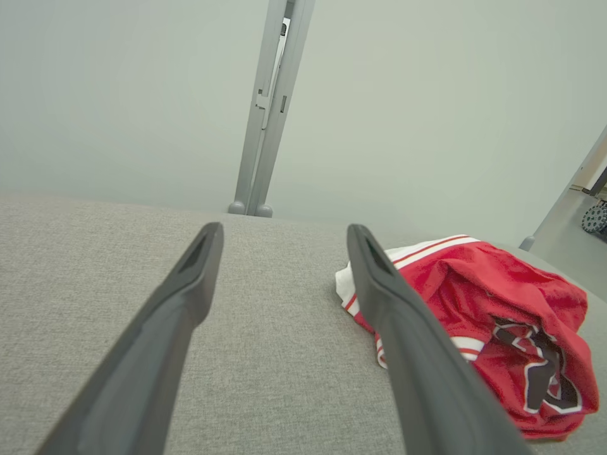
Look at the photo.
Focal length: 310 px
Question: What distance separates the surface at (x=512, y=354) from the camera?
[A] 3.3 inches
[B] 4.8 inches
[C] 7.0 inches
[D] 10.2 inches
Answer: D

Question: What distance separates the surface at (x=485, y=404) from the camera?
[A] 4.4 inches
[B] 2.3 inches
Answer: B

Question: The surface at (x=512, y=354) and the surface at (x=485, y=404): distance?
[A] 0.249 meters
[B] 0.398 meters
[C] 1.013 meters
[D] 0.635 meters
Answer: A

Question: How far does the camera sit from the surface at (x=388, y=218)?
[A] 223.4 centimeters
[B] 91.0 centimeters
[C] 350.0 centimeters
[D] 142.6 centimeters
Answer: B

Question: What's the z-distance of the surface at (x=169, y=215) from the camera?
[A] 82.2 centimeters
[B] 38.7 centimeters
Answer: B

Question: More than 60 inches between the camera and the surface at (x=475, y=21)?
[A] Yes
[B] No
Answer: B

